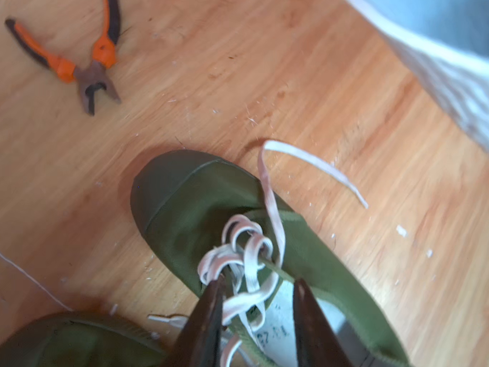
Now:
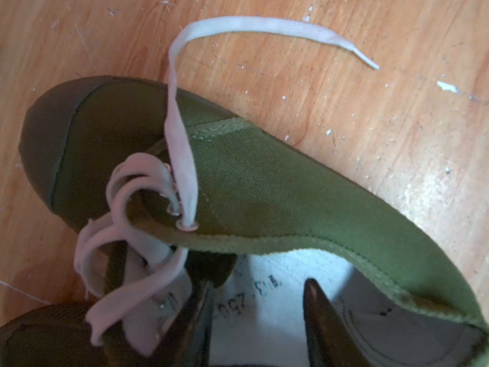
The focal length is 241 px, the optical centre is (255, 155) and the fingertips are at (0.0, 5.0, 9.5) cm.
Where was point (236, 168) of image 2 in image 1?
[296, 242]
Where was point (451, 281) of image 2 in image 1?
[399, 345]
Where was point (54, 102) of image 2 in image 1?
[178, 159]
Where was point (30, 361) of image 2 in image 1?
[64, 353]
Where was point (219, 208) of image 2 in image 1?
[290, 263]
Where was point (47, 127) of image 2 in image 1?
[167, 173]
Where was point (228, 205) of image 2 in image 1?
[294, 263]
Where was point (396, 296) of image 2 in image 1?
[371, 347]
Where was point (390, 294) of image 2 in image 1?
[367, 345]
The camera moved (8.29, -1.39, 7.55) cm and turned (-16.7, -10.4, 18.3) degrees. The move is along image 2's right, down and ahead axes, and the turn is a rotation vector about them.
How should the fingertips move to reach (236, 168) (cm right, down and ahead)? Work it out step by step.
Same point in image 1: (296, 242)
Lens distortion: small
Without the rotation = (296, 242) rotated by (16.7, 10.4, -18.3) degrees = (354, 148)
Parallax in x = 354 - 236 = 118 px
Pixels from centre = 354 - 255 = 99 px
Depth = (focal length * move right - pixels from centre * move ahead) / parallax = (241 * 8.29 - 99 * 7.55) / 118 = (1997.89 - 747.45) / 118 = 1250.44 / 118 = 10.6 cm
Right of the camera = (x - centre x) * depth / focal length = (236 - 255) * 10.6 / 241 = -0.8 cm
Down from the camera = (y - centre y) * depth / focal length = (168 - 155) * 10.6 / 241 = 0.6 cm
Offset = (right, down, depth) - fingertips = (-0.8, 0.6, 10.6) - (0.0, 5.0, 9.5) = (-0.8, -4.4, 1.1) cm
If I closed now, would that point be between the fingertips? no
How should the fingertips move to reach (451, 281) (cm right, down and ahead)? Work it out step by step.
Same point in image 1: (399, 345)
Lens distortion: small, but non-square pixels can throw off triangulation
Depth by eye: about 9.6 cm
Right of the camera: about 7.8 cm
Down from the camera: about 4.7 cm
Offset = (right, down, depth) - fingertips = (7.8, 4.7, 9.6) - (0.0, 5.0, 9.5) = (7.8, -0.3, 0.1) cm
If I closed now, would that point be between the fingertips? no
